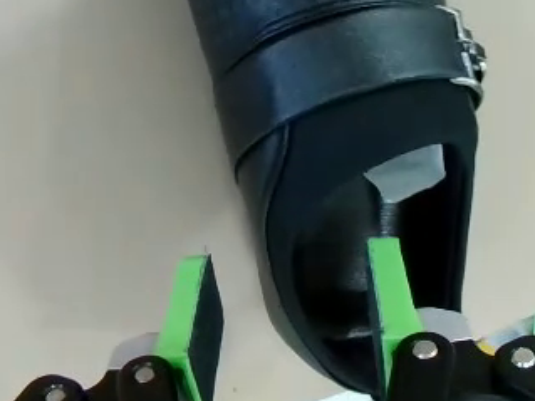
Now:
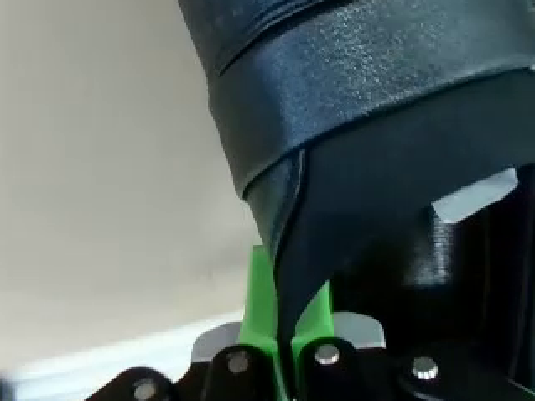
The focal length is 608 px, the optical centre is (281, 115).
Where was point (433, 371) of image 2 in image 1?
on the gripper
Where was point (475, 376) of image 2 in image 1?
on the gripper
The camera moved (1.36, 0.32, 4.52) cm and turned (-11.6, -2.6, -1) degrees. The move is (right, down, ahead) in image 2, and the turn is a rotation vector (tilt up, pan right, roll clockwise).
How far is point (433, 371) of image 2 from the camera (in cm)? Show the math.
In image 1: it moves with the camera, so can't triangulate
Depth by eye ≈ 9.5 cm
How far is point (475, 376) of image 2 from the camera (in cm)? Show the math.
In image 1: it moves with the camera, so can't triangulate
Depth by eye ≈ 9.2 cm
